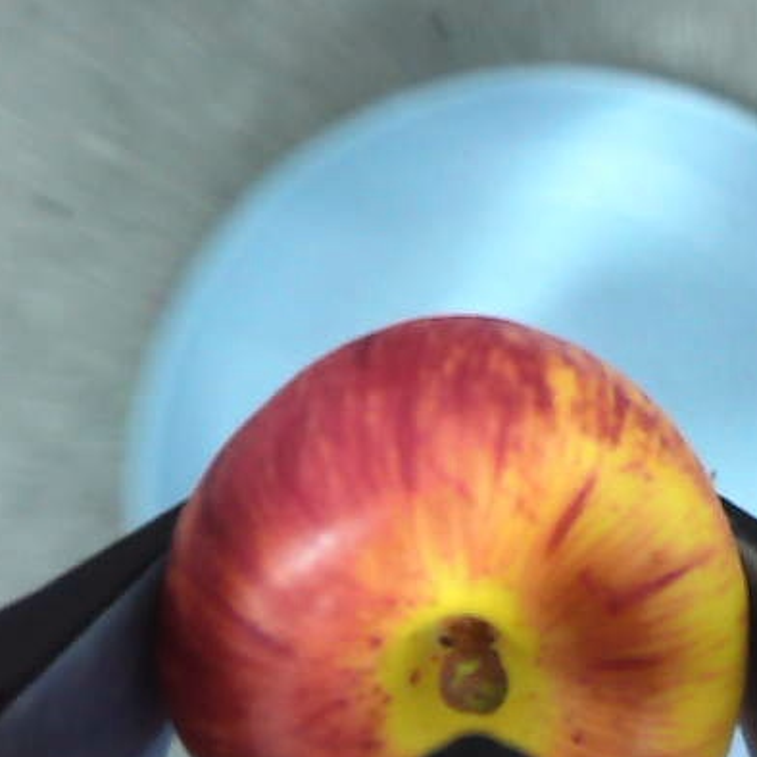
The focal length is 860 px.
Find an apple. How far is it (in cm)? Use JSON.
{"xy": [458, 537], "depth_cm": 8.7}
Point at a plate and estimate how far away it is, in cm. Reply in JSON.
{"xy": [625, 214], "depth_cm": 23.6}
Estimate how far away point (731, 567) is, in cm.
10.0
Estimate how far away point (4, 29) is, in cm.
25.7
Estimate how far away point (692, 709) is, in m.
0.092
